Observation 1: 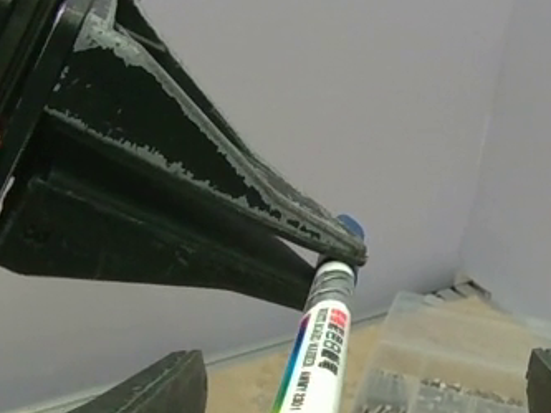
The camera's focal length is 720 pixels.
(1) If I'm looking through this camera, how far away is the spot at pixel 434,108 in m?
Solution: 0.777 m
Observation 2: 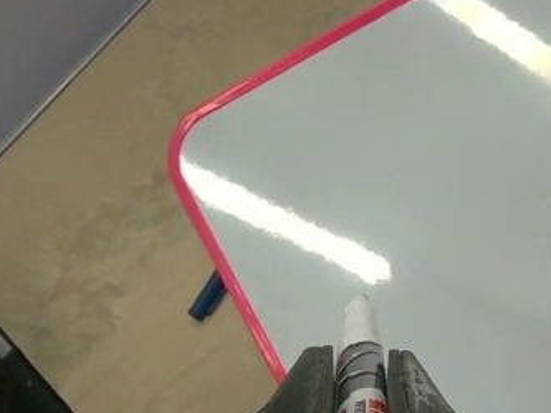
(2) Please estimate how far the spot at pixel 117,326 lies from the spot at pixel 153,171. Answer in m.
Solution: 0.134 m
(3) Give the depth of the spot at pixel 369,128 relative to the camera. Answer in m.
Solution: 0.301 m
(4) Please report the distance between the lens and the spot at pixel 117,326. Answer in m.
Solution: 0.532 m
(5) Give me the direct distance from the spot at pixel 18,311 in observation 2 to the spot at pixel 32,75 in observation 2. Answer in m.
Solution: 0.277 m
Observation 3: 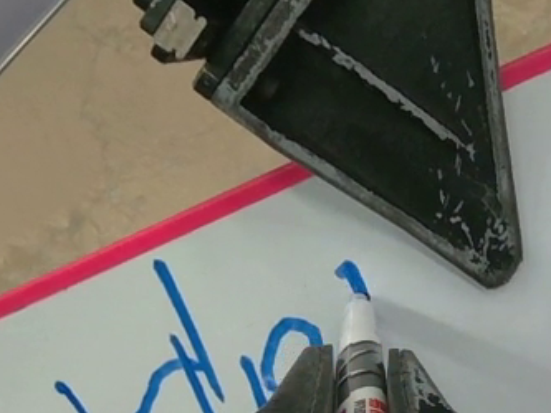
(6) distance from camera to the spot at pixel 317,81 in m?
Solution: 0.155 m
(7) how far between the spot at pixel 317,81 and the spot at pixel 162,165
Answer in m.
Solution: 0.364 m
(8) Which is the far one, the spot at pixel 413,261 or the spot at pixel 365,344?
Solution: the spot at pixel 413,261
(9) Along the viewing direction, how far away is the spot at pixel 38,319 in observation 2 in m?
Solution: 0.570 m
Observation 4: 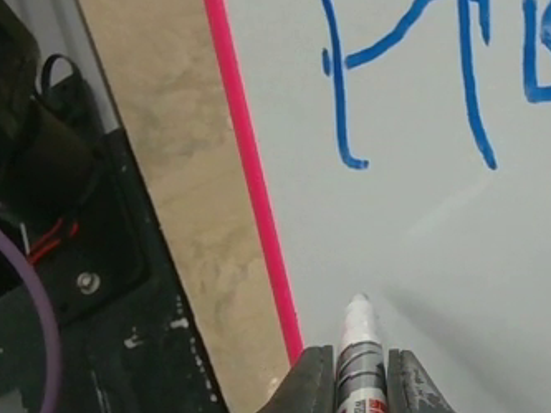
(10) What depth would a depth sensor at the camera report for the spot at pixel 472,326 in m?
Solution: 0.191 m
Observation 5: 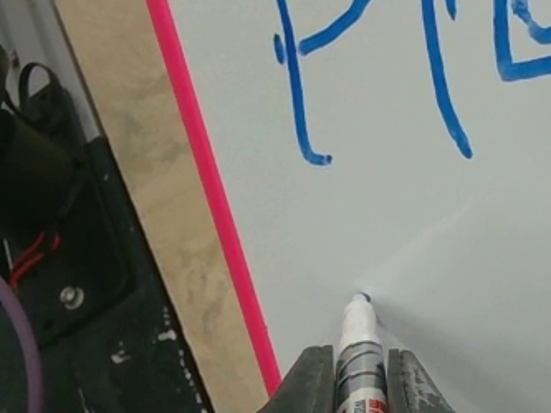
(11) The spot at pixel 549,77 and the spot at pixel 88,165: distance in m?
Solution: 0.383 m
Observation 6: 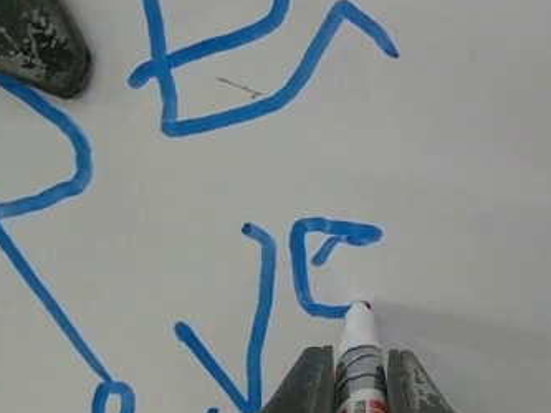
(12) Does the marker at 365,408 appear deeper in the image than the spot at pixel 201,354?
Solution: no
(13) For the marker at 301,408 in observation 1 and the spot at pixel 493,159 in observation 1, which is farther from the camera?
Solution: the spot at pixel 493,159 in observation 1
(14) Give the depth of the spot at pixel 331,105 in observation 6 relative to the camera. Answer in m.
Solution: 0.165 m
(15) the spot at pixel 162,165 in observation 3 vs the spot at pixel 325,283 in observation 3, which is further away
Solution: the spot at pixel 162,165 in observation 3
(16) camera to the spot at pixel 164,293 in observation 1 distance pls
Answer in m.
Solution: 0.701 m
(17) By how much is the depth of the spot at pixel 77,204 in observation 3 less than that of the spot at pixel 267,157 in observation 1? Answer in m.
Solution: 0.170 m
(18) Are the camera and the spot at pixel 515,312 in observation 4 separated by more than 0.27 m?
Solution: no
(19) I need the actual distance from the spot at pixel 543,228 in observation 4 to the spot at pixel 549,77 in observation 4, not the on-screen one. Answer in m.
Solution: 0.038 m
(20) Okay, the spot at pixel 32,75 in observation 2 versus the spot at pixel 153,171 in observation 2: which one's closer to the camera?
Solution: the spot at pixel 153,171 in observation 2
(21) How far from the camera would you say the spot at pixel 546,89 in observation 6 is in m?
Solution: 0.162 m
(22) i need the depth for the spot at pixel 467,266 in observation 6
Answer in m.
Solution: 0.173 m
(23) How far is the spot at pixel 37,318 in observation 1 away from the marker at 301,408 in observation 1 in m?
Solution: 0.585 m
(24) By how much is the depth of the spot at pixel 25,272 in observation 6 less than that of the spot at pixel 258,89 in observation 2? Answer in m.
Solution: 0.134 m
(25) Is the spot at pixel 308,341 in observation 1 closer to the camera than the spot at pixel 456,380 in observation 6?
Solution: yes
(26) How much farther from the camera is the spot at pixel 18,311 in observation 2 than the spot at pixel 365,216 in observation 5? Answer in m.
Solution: 0.409 m
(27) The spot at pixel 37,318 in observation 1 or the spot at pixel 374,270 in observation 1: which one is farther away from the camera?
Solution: the spot at pixel 374,270 in observation 1
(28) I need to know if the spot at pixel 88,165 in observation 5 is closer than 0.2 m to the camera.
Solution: no
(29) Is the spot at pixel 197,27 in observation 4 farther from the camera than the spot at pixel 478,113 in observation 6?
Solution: yes
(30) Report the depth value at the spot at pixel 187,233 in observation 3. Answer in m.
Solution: 0.191 m
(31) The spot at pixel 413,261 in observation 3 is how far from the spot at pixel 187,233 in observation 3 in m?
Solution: 0.058 m
